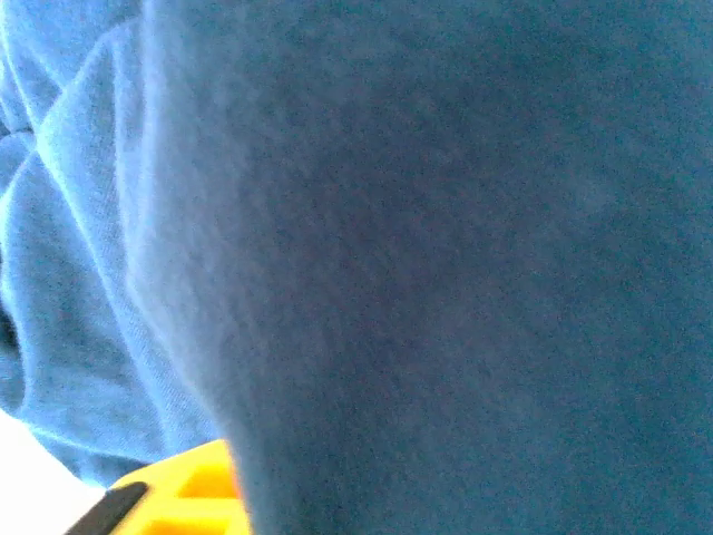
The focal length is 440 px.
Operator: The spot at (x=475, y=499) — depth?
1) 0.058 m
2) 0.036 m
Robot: 1
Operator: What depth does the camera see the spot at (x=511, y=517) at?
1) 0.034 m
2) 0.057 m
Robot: 2
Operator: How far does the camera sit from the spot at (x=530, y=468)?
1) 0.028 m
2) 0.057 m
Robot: 2
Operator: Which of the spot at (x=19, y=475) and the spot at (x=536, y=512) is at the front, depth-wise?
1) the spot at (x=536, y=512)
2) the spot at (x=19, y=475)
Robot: 1
